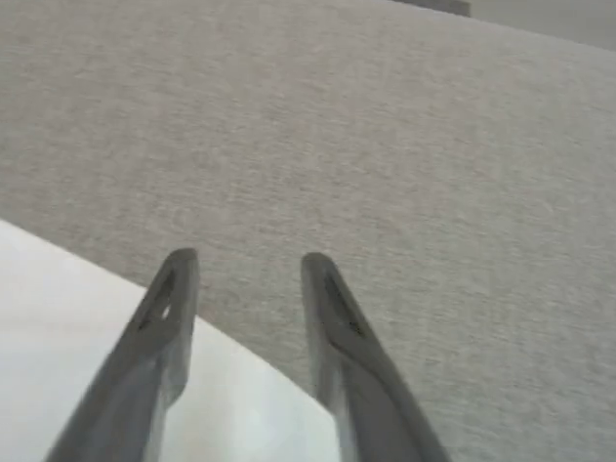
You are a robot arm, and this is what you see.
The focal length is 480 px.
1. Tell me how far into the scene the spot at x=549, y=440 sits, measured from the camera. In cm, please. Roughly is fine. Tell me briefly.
It's 14 centimeters away.
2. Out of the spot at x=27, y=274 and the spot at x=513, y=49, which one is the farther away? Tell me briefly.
The spot at x=513, y=49, I'd say.
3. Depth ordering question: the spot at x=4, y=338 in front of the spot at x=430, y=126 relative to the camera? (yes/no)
Yes
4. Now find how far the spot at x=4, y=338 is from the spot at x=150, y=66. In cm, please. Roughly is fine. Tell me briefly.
11 centimeters
